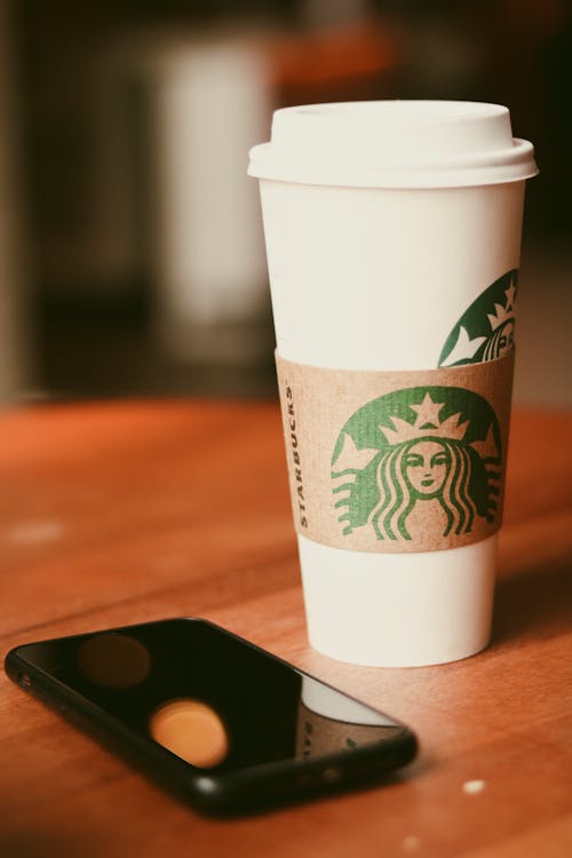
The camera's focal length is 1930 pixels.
Tell me the width of the cardboard cup sleeve in the real world. 7.0 cm
The white starbucks cup, length end to end? 18.0 cm
What's the biggest dimension of the white plastic lid at (x=395, y=144)? 8.5 cm
I want to know how far the white plastic lid at (x=395, y=144) is from the camera. 58.8 cm
At what distance from the camera does the paper cup body appear? 60.7 cm
